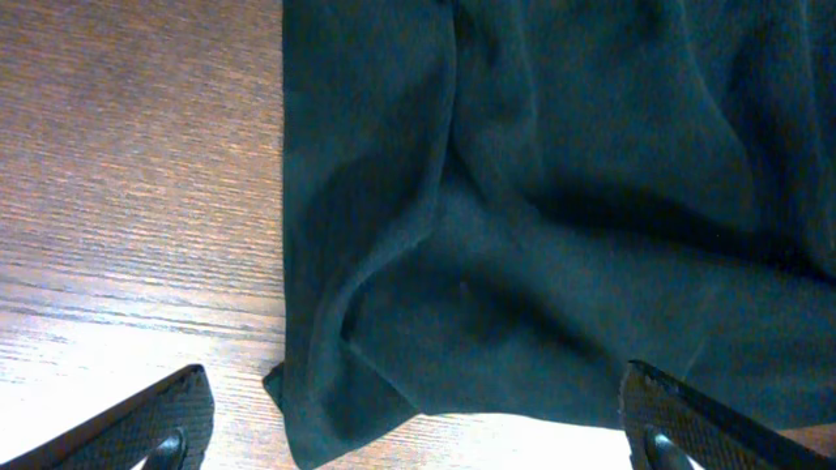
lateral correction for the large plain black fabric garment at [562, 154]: Right.
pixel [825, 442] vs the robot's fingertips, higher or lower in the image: Lower.
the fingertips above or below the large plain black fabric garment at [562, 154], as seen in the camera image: Below.
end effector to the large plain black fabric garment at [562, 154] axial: 10.2 centimeters.
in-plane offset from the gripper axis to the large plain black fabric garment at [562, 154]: Right: 6.0 centimeters and up: 2.5 centimeters.
